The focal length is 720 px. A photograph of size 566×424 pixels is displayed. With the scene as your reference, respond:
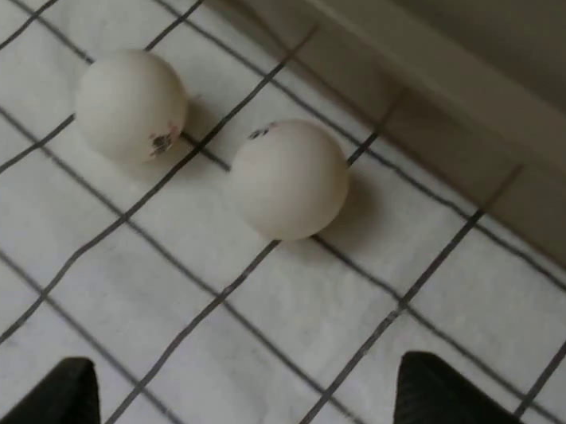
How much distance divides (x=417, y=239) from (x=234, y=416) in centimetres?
9.3

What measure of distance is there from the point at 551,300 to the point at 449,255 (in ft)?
0.12

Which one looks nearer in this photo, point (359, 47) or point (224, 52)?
point (359, 47)

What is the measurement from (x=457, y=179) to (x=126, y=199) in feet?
0.40

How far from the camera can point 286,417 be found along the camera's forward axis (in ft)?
0.78

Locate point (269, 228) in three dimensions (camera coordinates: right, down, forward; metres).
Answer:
(-0.005, 0.006, 0.246)

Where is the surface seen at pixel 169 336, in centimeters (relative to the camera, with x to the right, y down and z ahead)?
(-3.9, 4.4, 24.8)

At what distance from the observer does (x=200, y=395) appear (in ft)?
0.79

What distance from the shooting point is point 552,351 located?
0.837ft

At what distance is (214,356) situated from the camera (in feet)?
0.81

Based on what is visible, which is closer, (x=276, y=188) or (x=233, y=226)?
(x=276, y=188)

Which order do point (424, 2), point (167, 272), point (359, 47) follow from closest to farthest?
point (359, 47), point (167, 272), point (424, 2)

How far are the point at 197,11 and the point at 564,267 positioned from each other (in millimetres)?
180

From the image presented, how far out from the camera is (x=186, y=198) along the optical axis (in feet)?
0.89

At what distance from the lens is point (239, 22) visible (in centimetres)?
29.9

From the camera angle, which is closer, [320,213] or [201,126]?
[320,213]

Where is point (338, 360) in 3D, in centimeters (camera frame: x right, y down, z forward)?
(1.9, 5.1, 24.9)

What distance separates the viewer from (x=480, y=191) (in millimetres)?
263

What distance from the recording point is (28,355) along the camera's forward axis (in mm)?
243

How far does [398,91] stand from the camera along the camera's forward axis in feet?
0.79

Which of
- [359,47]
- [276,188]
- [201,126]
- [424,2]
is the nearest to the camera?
[359,47]

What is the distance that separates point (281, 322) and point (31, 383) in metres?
0.09

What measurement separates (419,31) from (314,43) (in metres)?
0.07
